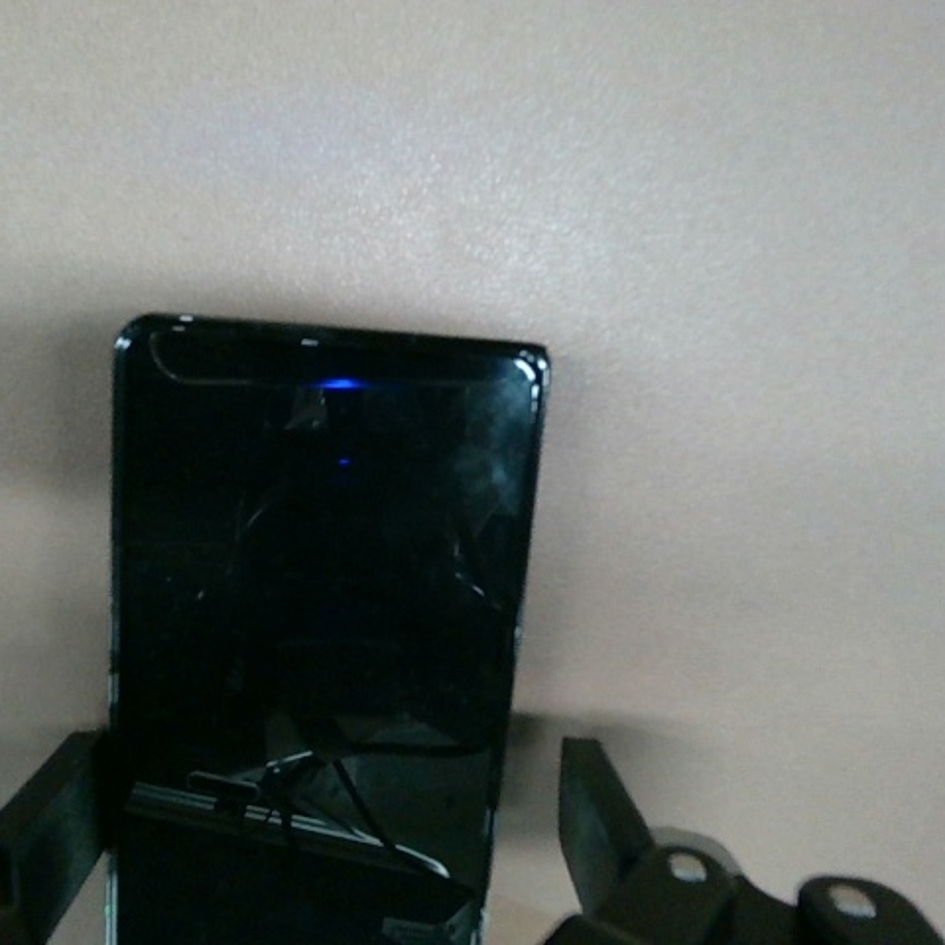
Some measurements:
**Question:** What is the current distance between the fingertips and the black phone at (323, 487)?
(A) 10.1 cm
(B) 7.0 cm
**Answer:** B

